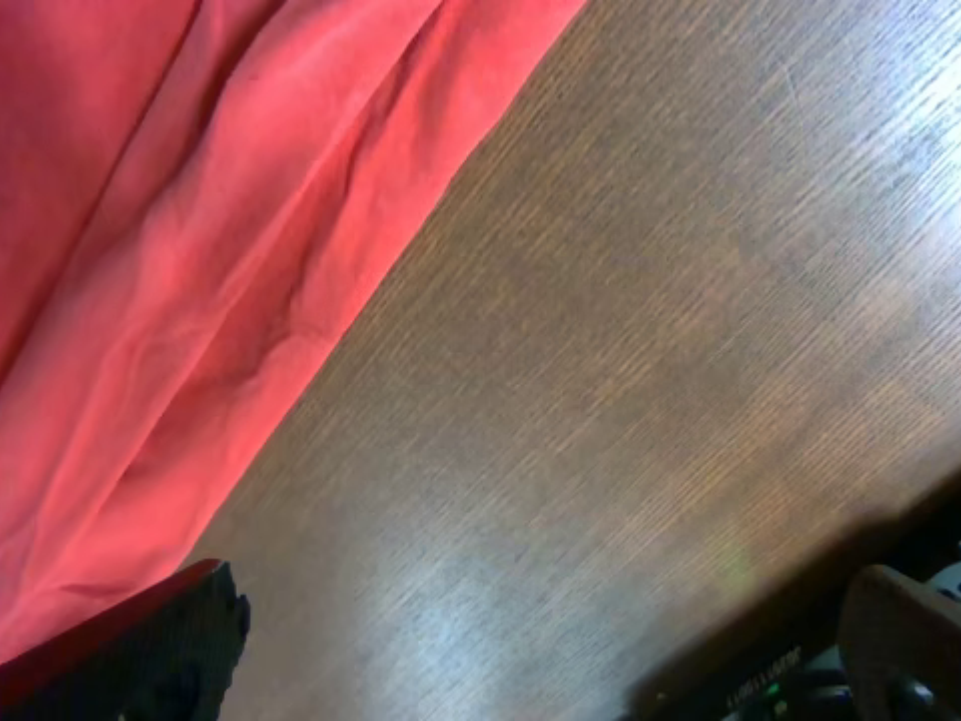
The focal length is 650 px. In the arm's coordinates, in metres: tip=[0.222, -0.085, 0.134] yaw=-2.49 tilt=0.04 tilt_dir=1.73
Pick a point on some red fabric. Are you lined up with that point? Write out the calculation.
Red fabric: at (183, 159)
Where the gripper would land: (551, 272)
Error right in the image ≈ -0.110 m
Error up in the image ≈ 0.041 m
Image right, in the arm's axes = (cos(yaw), sin(yaw)) = (cos(-2.49), sin(-2.49)) = (-0.795, -0.606)
Image up, in the arm's axes = (-sin(yaw), cos(yaw)) = (0.606, -0.795)
Move = error right × image right + error up × image up = -0.110 × (-0.795, -0.606) + 0.041 × (0.606, -0.795) = (0.112, 0.034) m
Goal = tip + move = (0.222, -0.085) + (0.112, 0.034) = (0.334, -0.051) m
Distance to move = √(0.112² + 0.034²) = 0.117 m
Lined up (within 0.02 m)? 0.117 ≥ 0.02, so no
